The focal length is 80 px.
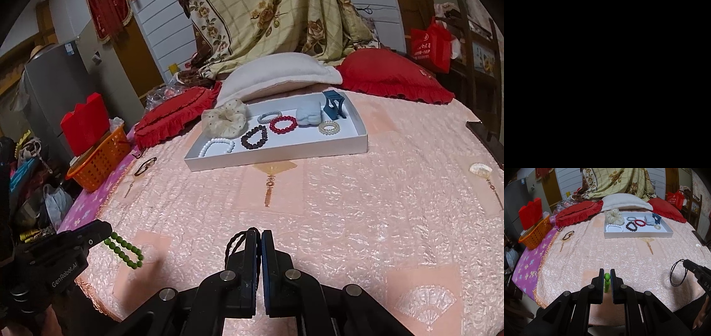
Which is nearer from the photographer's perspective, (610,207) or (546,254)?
(546,254)

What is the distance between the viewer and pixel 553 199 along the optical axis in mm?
944

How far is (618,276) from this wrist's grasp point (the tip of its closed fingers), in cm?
9.9

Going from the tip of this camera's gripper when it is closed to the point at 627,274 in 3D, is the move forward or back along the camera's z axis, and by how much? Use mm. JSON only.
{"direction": "forward", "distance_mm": 87}

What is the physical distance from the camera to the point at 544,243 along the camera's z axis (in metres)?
0.392

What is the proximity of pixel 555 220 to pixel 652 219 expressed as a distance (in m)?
0.792

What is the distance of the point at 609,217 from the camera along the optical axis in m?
0.381

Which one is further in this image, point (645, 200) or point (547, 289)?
point (645, 200)

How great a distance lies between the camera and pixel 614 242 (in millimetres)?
311

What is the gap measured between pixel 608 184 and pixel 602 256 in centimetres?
101.1

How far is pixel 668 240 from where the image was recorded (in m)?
0.281

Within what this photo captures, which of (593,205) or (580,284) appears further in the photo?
(593,205)

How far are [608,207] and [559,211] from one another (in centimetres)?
65.7

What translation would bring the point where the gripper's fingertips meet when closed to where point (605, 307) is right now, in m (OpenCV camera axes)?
(-0.002, 0.101, 0.033)

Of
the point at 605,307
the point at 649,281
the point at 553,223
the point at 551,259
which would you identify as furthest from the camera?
the point at 553,223

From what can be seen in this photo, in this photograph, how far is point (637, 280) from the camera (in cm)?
20.0

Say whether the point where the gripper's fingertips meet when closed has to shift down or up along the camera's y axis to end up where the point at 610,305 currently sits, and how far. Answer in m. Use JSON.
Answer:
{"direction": "down", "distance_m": 0.095}

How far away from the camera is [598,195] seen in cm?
77.1

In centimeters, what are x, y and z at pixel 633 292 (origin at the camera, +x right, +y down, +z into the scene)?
(2.6, 3.9, 6.8)

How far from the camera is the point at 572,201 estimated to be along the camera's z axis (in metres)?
0.779

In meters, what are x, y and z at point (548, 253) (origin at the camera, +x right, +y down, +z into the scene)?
(-0.294, 0.003, 0.324)

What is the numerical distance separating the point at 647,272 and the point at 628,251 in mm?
98

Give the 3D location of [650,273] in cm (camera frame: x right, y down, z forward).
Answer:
(13.0, 6.3, 20.6)

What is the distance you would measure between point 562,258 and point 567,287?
5.15 inches

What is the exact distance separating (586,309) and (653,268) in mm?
230

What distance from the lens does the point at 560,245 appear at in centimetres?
34.9

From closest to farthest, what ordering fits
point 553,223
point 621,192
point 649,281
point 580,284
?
1. point 649,281
2. point 580,284
3. point 553,223
4. point 621,192
